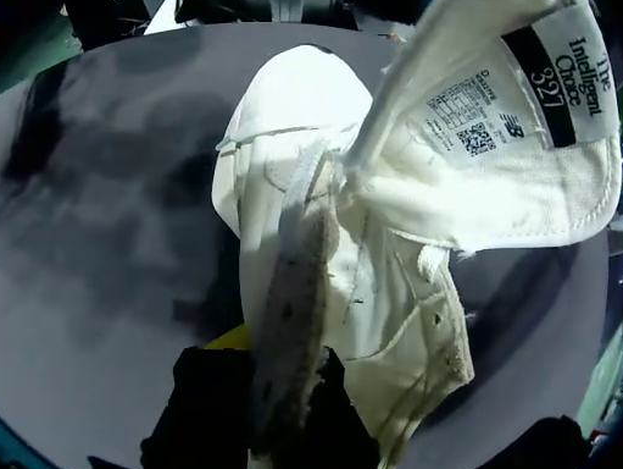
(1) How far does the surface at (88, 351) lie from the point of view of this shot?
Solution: Roughly 149 mm.
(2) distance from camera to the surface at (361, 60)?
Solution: Roughly 242 mm.
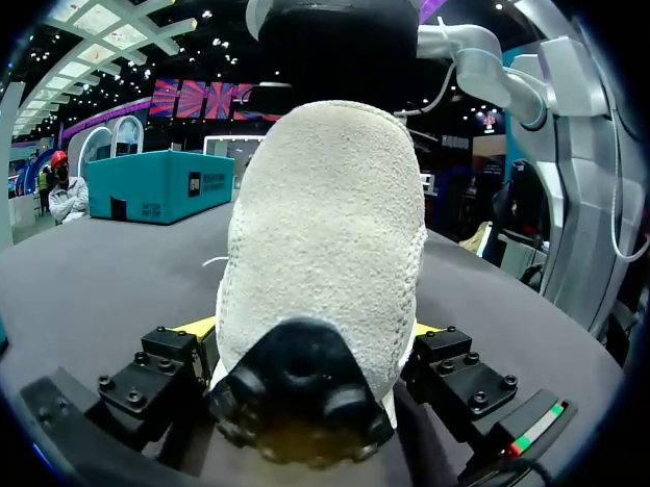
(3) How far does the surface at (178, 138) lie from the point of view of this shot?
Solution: Roughly 4058 mm.
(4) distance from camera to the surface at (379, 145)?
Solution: Roughly 67 mm.
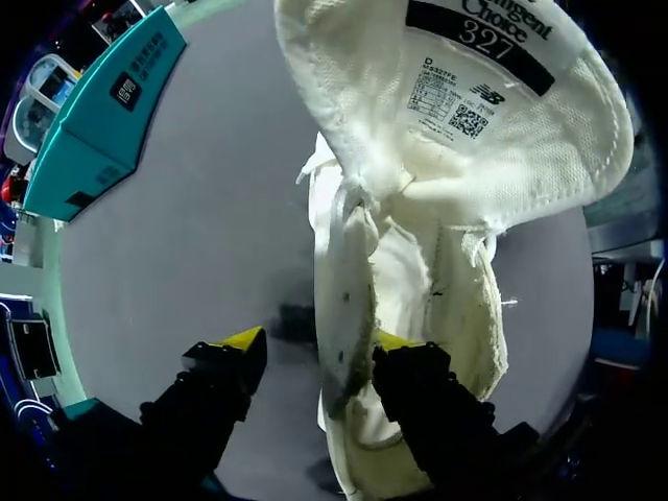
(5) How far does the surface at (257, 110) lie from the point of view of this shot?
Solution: Roughly 195 mm.
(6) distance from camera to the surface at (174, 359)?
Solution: Roughly 165 mm.
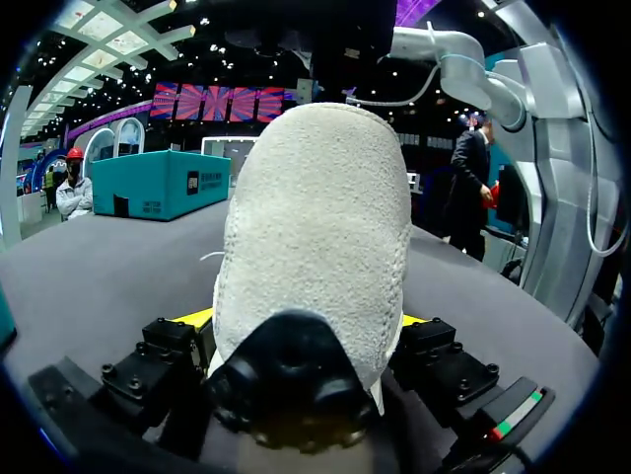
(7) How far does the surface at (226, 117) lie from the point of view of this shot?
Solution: Roughly 4502 mm.
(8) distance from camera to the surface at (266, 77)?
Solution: Roughly 4361 mm.
